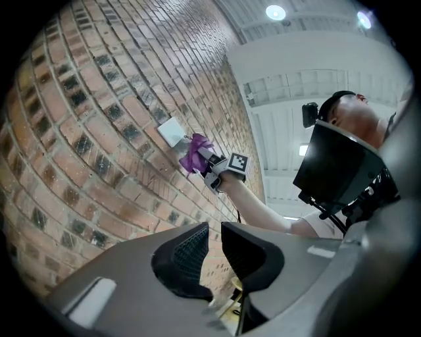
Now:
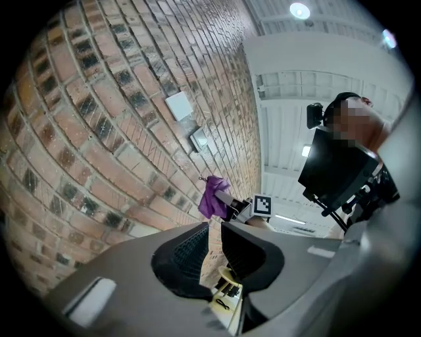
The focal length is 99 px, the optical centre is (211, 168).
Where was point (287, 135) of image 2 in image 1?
[282, 137]
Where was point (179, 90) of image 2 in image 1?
[169, 116]
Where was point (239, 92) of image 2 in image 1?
[229, 105]
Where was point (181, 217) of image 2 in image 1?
hidden
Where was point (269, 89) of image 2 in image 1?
[258, 96]
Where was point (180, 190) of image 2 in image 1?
[183, 212]
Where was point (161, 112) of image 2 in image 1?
[155, 141]
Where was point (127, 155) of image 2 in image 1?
[128, 187]
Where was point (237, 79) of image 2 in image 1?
[225, 93]
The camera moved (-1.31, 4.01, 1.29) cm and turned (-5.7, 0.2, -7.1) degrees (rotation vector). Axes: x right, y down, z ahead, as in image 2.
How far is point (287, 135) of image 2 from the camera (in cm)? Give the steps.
Match in image 1: (282, 137)
Lens distortion: too large to triangulate
Depth ≈ 139.4 cm
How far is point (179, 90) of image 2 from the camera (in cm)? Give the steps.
Match in image 1: (169, 116)
Lens distortion: too large to triangulate
Depth ≈ 30.8 cm
